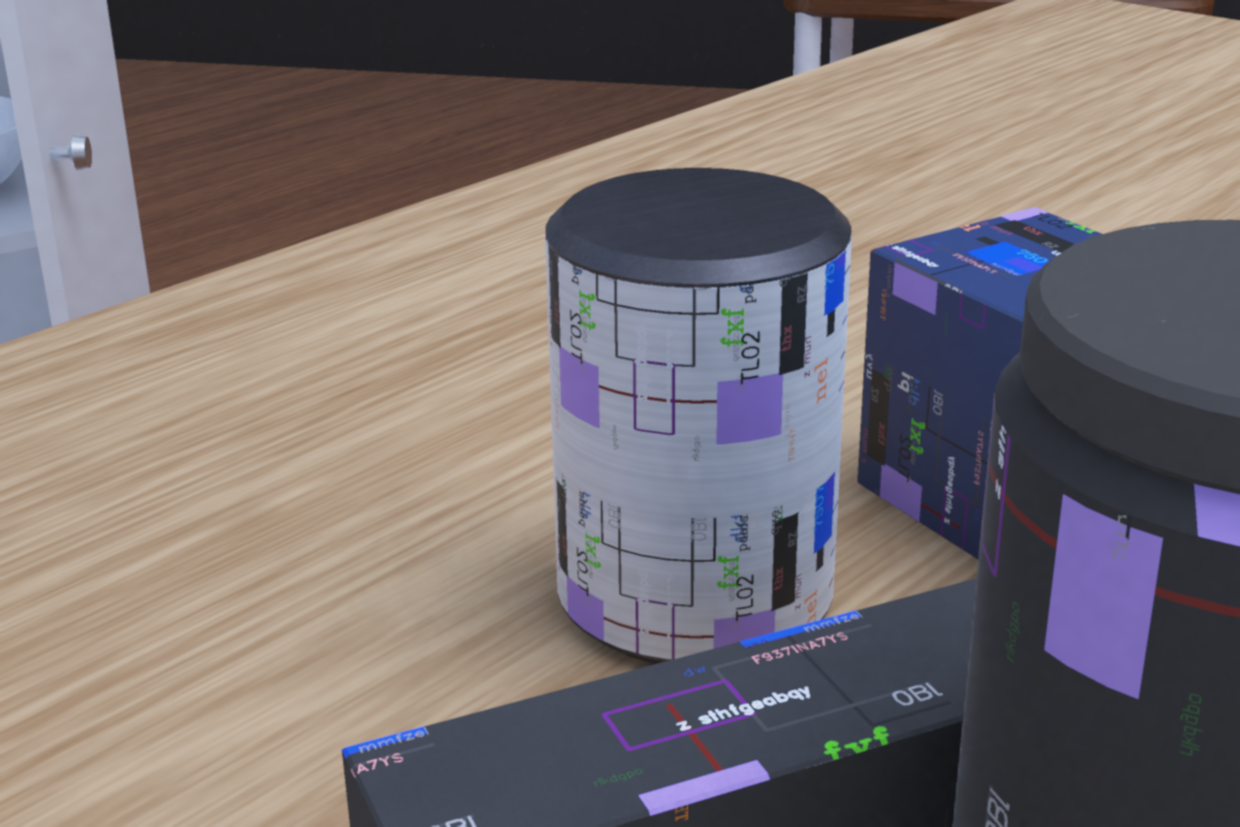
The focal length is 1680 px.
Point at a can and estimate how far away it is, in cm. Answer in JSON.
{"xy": [696, 406], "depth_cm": 38.7}
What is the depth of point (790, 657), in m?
0.36
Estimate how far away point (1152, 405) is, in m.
0.24
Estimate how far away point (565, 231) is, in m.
0.40
